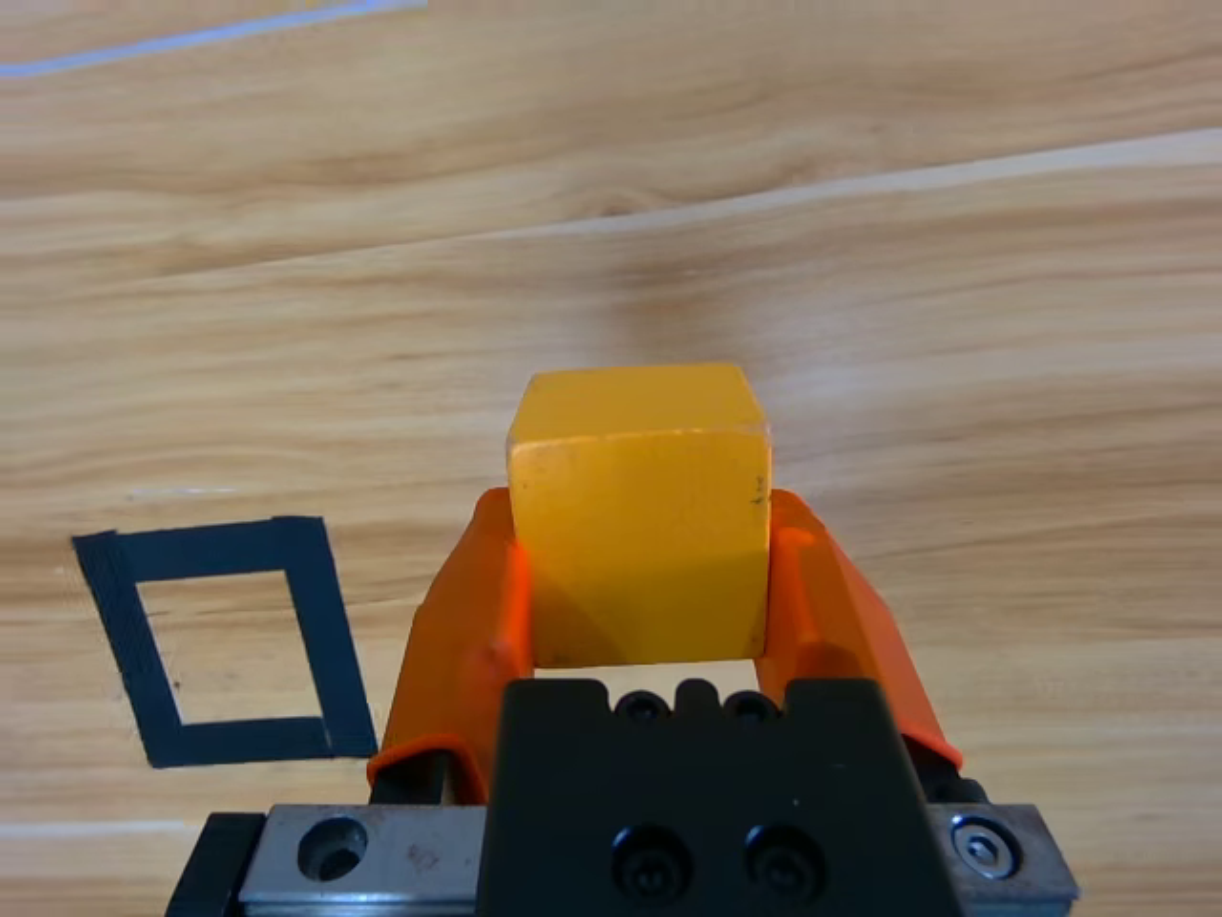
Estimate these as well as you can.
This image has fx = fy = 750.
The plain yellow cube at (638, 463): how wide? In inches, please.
It's about 1.6 in across.

